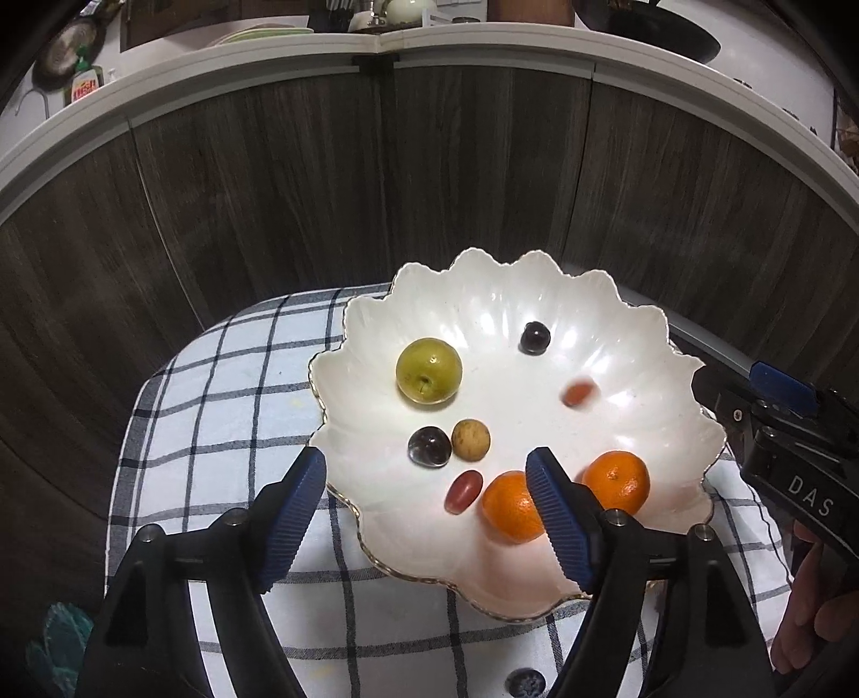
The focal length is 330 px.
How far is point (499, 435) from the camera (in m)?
0.23
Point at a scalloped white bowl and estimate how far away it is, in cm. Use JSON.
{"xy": [478, 304], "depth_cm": 28.8}
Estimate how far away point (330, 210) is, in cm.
53.6
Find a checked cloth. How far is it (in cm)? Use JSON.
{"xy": [219, 425], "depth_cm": 23.8}
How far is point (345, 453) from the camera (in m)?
0.18
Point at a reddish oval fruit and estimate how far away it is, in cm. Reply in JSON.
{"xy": [466, 488], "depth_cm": 19.0}
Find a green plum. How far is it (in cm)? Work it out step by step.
Position in the image: (428, 364)
Endpoints: (428, 337), (428, 404)
Size in pixels = 404 - 337 = 67 px
True size ≈ 4.7 cm
Distance = focal length × true size / size in pixels = 330 × 4.7 / 67 = 23.1 cm
